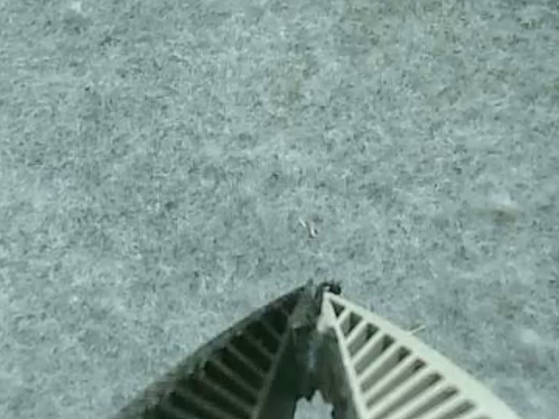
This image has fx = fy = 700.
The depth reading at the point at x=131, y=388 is 165 millimetres.
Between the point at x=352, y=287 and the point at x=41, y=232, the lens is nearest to the point at x=352, y=287.
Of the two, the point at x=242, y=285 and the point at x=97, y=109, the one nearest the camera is the point at x=242, y=285.
